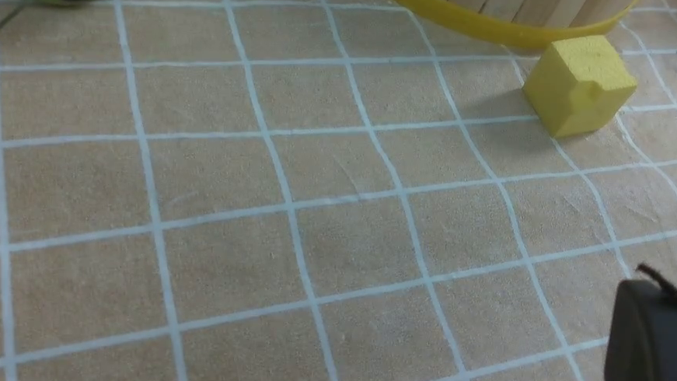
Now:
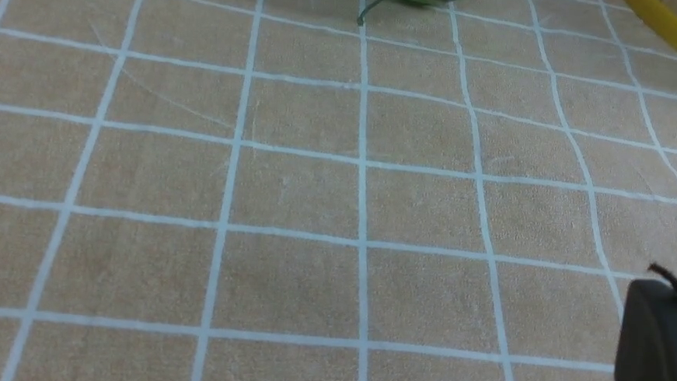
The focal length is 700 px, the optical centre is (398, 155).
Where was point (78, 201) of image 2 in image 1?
out of view
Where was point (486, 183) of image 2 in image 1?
[167, 232]
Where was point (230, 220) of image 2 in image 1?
out of view
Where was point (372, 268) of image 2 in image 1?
out of view
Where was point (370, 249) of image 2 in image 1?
[20, 366]
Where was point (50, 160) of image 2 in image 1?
out of view
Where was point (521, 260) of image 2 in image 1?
[211, 319]
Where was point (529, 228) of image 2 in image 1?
[222, 274]
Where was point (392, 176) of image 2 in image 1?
[45, 258]
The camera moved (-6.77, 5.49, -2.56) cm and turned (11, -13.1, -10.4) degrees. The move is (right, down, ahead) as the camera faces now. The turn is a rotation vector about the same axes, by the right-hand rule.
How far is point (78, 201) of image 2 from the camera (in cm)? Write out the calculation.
Same point in image 1: out of view, so can't triangulate
Estimated depth ≈ 22.5 cm
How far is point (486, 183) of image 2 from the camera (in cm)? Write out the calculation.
Same point in image 1: (167, 232)
Lens distortion: small
With the camera's turn undone = (167, 232) rotated by (-11, 13.1, 10.4) degrees = (308, 336)
Disparity in x = 308 - 486 = -178 px
Pixels from centre = 308 - 398 = -90 px
Depth = (focal length · move right - pixels from centre · move ahead) / disparity = (700 · (-6.77) - (-90) · (-2.56)) / (-178) = (-4739 - 230.4) / (-178) = -4969.4 / (-178) = 27.9 cm
